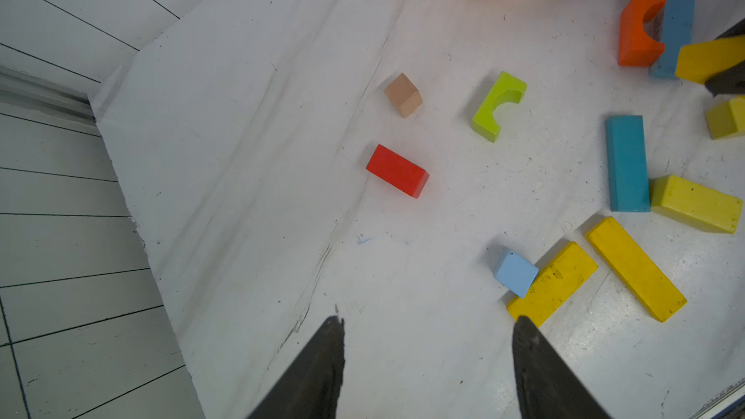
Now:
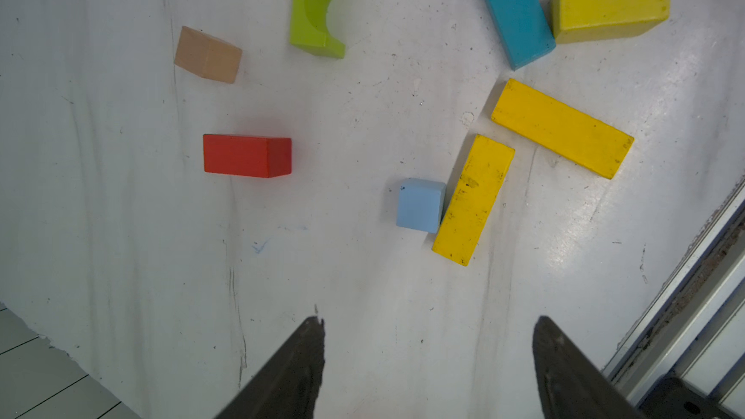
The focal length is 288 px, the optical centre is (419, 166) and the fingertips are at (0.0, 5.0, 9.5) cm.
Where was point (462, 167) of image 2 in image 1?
[553, 259]
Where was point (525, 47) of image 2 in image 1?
[629, 201]
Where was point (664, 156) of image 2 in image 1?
[702, 325]
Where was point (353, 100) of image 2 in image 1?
[487, 173]
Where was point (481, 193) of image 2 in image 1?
[562, 285]
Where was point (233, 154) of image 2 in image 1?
[393, 166]
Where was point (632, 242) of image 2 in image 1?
[661, 380]
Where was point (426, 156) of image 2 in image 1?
[525, 238]
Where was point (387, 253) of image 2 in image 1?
[464, 295]
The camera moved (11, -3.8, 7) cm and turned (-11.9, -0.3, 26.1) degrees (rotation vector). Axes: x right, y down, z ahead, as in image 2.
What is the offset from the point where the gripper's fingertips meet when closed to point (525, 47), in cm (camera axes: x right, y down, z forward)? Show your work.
In image 1: (629, 201)
Lens distortion: small
With the camera's turn undone = (629, 201) rotated by (11.9, 0.3, -26.1) degrees = (618, 43)
Disparity in x = 618 - 525 = 93 px
Pixels from centre = 618 - 419 = 199 px
Depth = (focal length * move right - pixels from centre * move ahead) / disparity = (288 * 11 - 199 * 7) / 93 = (3168 - 1393) / 93 = 1775 / 93 = 19.1 cm
Right of the camera ≈ 7.0 cm
Down from the camera ≈ -7.4 cm
Offset = (right, down, depth) - fingertips = (7.0, -7.4, 19.1) - (0.0, 5.0, 9.5) = (7.0, -12.4, 9.6) cm
Between the fingers? no
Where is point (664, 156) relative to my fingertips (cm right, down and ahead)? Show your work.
In image 1: (702, 325)
Lens distortion: small
With the camera's turn undone = (702, 325) rotated by (11.9, 0.3, -26.1) degrees = (720, 126)
Disparity in x = 720 - 664 = 56 px
Pixels from centre = 720 - 419 = 301 px
Depth = (focal length * move right - pixels from centre * move ahead) / disparity = (288 * 11 - 301 * 7) / 56 = (3168 - 2107) / 56 = 1061 / 56 = 18.9 cm
Right of the camera = (x - centre x) * depth / focal length = (664 - 419) * 18.9 / 288 = 16.1 cm
Down from the camera = (y - centre y) * depth / focal length = (156 - 166) * 18.9 / 288 = -0.7 cm
Offset = (right, down, depth) - fingertips = (16.1, -0.7, 18.9) - (0.0, 5.0, 9.5) = (16.1, -5.7, 9.4) cm
Between the fingers? no
